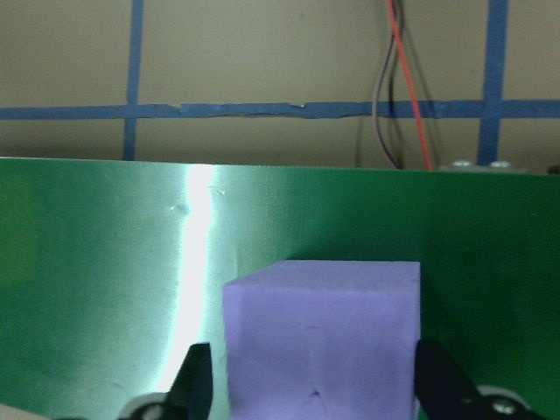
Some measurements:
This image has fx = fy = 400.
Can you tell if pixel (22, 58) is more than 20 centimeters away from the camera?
yes

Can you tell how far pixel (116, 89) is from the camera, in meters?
Seen from the camera, pixel (116, 89) lies at a depth of 0.300 meters.

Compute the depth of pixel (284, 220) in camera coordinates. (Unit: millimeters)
Pixel (284, 220) has a depth from the camera of 189 millimeters.

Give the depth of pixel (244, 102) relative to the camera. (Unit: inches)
Pixel (244, 102) is at a depth of 10.5 inches.

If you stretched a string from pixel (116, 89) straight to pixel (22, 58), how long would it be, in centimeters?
A straight line from pixel (116, 89) to pixel (22, 58) would be 10.1 centimeters long.

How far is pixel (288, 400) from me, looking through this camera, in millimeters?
The estimated depth of pixel (288, 400) from the camera is 137 millimeters.

